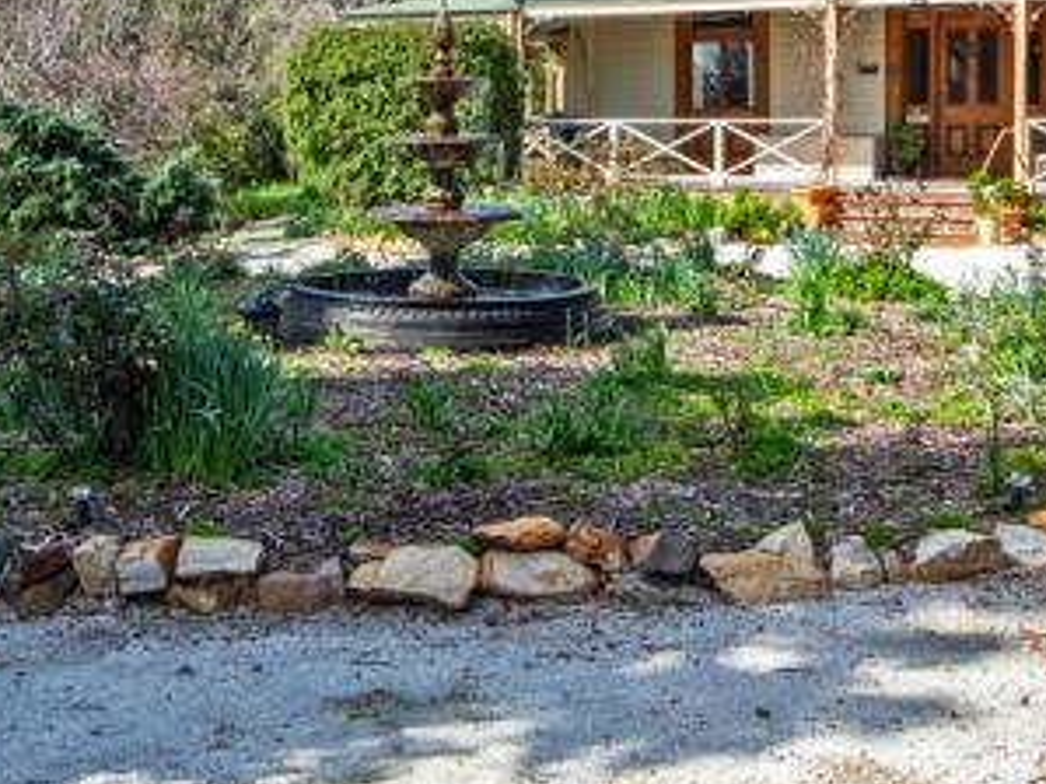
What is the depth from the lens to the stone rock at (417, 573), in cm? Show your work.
Edge pixels: (359, 572), (478, 586)
Actual span parallel to the image plane ≈ 36.5 cm
Apparent span = √((478 − 359)² + (586 − 572)²) = 120 px
Focal length ≈ 1590 px
Distance = focal length × actual span ÷ apparent span = 1590 × 36.5 ÷ 120 = 483.6 cm
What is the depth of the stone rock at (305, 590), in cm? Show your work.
Edge pixels: (254, 598), (344, 580)
Actual span parallel to the image plane ≈ 27.9 cm
Apparent span = √((344 − 254)² + (598 − 580)²) = 92 px
Distance = focal length × actual span ÷ apparent span = 1590 × 27.9 ÷ 92 = 482.2 cm
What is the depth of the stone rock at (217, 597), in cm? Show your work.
Edge pixels: (168, 600), (256, 592)
Actual span parallel to the image plane ≈ 26.8 cm
Apparent span = √((256 − 168)² + (600 − 592)²) = 88 px
Distance = focal length × actual span ÷ apparent span = 1590 × 26.8 ÷ 88 = 484.2 cm
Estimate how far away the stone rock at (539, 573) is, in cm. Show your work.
Edge pixels: (480, 576), (597, 576)
Actual span parallel to the image plane ≈ 36.0 cm
Apparent span = 597 − 480 = 117 px
Distance = focal length × actual span ÷ apparent span = 1590 × 36.0 ÷ 117 = 489.2 cm
